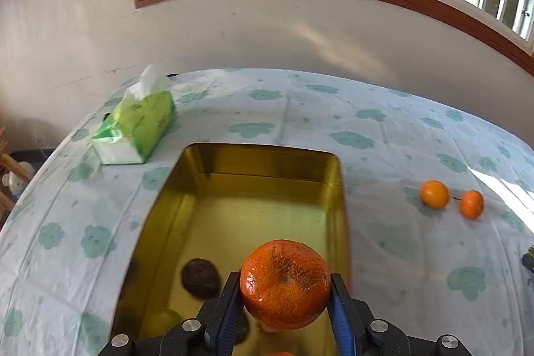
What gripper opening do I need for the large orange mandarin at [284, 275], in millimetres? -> 38 mm
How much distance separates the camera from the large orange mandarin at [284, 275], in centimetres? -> 9.7 cm
